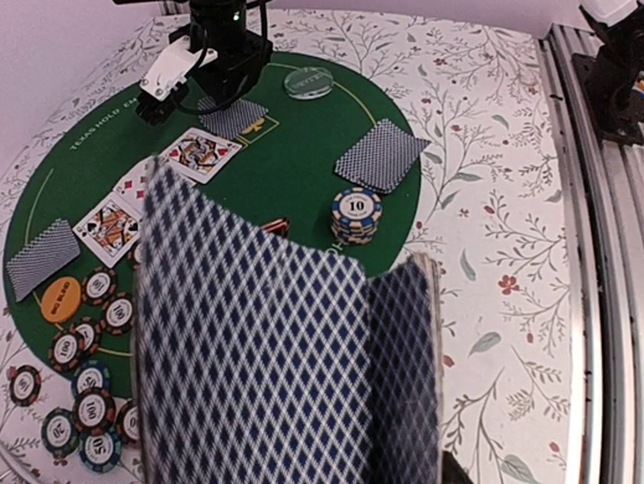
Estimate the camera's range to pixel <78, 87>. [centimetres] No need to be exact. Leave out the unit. 59
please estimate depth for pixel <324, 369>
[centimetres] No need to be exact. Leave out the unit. 8
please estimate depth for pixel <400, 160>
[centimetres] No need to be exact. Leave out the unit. 40
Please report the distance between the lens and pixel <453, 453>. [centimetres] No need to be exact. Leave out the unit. 25
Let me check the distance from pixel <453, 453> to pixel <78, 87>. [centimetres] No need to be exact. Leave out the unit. 72
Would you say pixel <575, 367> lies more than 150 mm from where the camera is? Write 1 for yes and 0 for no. 1
